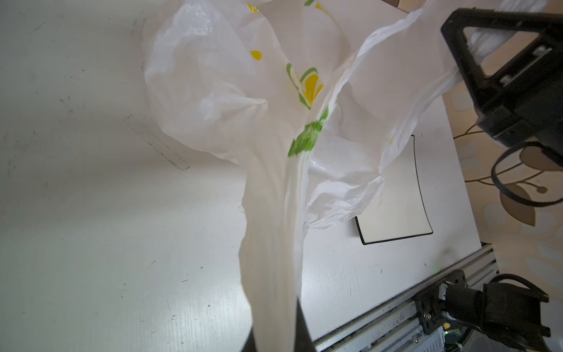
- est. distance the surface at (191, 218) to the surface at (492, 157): 822 mm
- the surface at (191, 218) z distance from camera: 250 mm
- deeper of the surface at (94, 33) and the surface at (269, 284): The surface at (94, 33)
